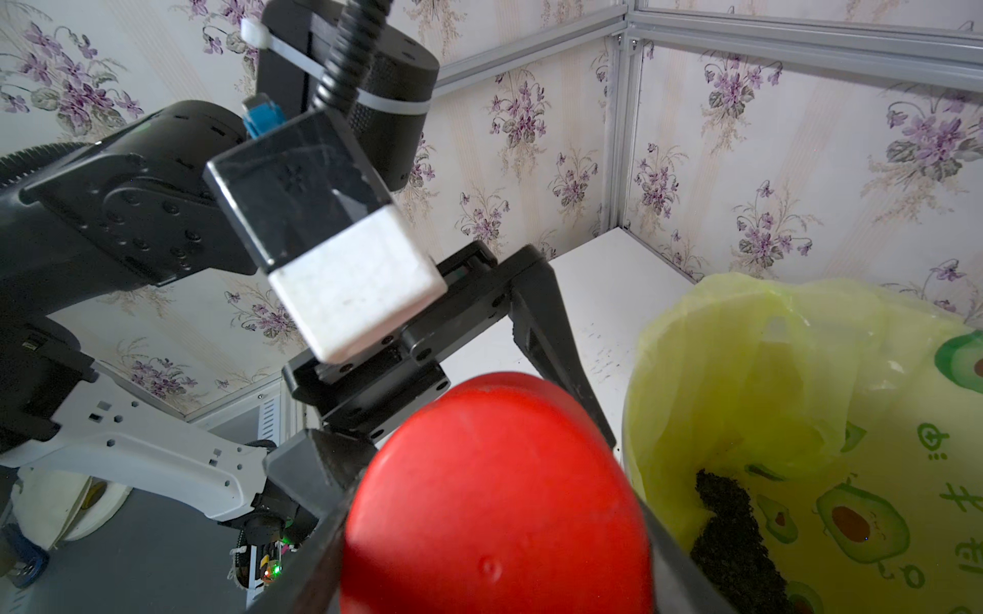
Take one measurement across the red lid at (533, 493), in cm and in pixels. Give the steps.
Actual span ~ 5.9 cm
Opposite edges: (357, 493), (632, 493)
Apparent span = 632 - 357 = 275 px
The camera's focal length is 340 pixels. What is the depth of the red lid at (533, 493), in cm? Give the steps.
Depth = focal length * actual span / apparent span = 340 * 5.9 / 275 = 7.3 cm
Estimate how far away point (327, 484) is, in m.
0.12
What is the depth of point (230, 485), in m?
0.37
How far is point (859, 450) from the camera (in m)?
0.29
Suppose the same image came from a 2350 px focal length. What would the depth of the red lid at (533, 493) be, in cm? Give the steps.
Depth = focal length * actual span / apparent span = 2350 * 5.9 / 275 = 50.4 cm
